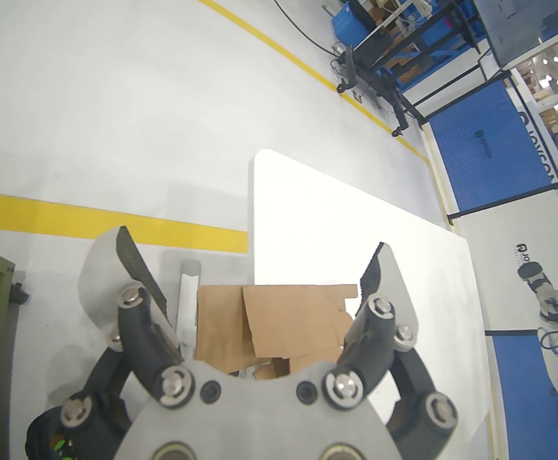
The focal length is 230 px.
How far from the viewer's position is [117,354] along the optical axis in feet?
0.24

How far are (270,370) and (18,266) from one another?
2.447ft

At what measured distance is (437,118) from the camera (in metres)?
3.37

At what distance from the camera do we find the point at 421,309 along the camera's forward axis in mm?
501

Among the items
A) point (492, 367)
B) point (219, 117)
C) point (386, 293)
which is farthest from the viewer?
point (492, 367)

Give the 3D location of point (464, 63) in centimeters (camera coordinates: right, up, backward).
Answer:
(215.4, 192.4, -257.1)

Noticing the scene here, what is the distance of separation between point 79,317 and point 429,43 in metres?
3.28

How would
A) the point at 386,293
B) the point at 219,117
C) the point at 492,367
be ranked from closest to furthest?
the point at 386,293 < the point at 219,117 < the point at 492,367

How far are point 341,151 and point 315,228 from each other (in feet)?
5.29

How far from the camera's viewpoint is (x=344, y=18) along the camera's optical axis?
2353 millimetres

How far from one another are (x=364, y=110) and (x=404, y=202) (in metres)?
0.99

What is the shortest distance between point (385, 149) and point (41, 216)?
260.9cm

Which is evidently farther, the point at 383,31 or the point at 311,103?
the point at 383,31

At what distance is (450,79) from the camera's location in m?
2.74

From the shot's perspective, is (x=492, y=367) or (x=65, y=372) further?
(x=492, y=367)

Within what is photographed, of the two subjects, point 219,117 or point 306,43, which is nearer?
point 219,117

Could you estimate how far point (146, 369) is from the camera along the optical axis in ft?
0.20

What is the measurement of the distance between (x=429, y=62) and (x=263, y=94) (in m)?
2.43

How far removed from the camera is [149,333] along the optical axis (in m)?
0.07

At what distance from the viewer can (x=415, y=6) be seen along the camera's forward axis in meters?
1.93

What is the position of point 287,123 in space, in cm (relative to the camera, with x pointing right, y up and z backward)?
(5.0, 66.4, -141.6)

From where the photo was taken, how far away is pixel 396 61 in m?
2.44

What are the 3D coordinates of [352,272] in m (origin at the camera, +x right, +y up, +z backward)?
(0.113, -0.066, -0.356)
